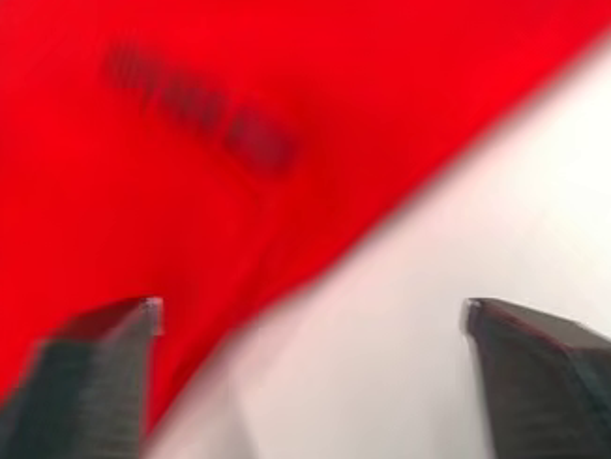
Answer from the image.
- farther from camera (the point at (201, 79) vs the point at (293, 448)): point at (201, 79)
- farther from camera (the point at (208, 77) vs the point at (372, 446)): point at (208, 77)
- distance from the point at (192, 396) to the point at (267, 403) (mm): 17
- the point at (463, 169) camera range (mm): 130
